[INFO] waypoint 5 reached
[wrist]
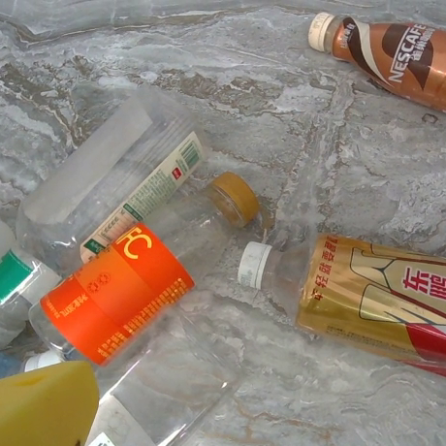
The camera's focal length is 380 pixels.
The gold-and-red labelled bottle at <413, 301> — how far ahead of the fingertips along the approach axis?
10.9 centimeters
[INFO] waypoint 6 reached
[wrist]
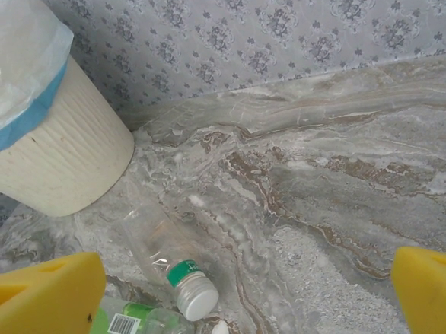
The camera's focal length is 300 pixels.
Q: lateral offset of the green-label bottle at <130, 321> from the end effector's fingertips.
11.0 centimeters left
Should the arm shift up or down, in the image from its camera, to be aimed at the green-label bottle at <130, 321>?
down
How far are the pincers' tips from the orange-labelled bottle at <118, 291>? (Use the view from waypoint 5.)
16.1 centimeters
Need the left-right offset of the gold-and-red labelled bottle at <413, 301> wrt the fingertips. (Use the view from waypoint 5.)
7.6 centimeters right
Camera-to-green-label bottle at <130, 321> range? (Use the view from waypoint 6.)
28.3 centimeters
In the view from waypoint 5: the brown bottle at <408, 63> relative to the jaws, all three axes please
10.7 centimeters right, 6.6 centimeters up, 26.9 centimeters forward
